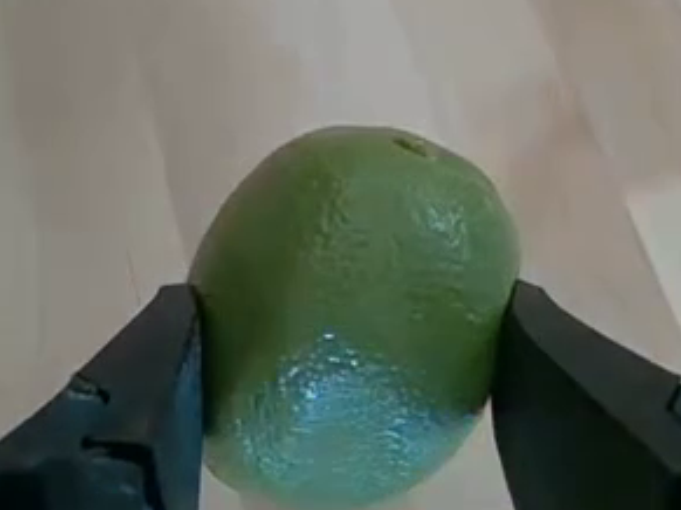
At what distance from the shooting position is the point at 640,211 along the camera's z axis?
0.824 feet

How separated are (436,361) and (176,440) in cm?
3.5

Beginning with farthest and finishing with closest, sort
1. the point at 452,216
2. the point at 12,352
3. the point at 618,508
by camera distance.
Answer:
1. the point at 12,352
2. the point at 452,216
3. the point at 618,508

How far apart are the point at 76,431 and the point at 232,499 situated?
6.76 inches

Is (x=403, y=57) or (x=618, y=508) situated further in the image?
(x=403, y=57)

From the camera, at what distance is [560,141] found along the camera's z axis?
0.845 feet

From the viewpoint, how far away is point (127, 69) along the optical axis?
0.870ft

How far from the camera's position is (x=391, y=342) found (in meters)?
0.093

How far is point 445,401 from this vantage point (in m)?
0.098

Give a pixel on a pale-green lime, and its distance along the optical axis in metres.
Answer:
(352,309), 0.092 metres

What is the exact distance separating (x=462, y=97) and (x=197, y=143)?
0.092 m

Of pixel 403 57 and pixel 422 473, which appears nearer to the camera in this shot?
pixel 422 473

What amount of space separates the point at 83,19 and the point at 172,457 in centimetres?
23.8

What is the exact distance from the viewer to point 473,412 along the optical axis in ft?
0.337

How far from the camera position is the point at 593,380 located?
0.081 meters

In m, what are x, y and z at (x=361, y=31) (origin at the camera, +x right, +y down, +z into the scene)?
(0.007, -0.080, 0.269)

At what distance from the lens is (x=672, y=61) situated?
0.871 feet

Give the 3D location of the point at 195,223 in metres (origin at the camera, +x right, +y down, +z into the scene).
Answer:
(-0.049, -0.011, 0.250)
